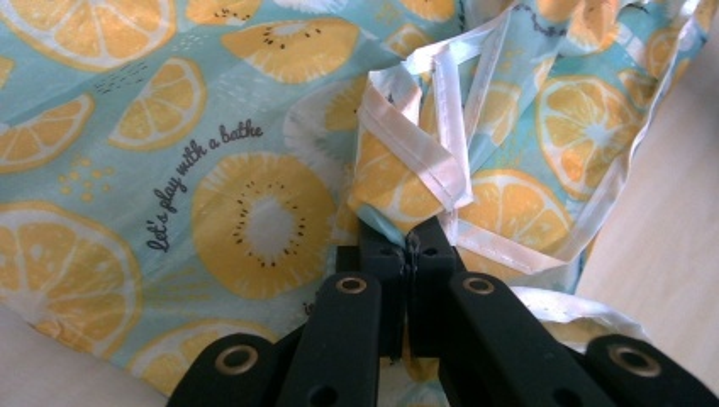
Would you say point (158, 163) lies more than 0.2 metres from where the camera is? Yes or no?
No.
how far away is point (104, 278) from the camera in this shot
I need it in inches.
3.7 inches.
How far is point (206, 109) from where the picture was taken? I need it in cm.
11.7 centimetres.
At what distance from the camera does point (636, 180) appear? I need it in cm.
22.8 centimetres.
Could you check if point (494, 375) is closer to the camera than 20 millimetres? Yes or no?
No.
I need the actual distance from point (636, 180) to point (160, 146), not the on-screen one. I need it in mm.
261 millimetres.
